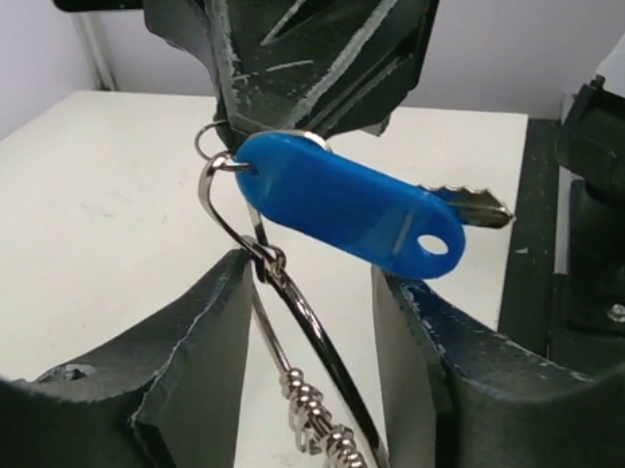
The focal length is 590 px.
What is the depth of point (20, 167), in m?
0.742
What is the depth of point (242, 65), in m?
0.134
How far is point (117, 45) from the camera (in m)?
0.927
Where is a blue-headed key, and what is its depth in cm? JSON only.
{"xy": [375, 215], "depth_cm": 11.6}
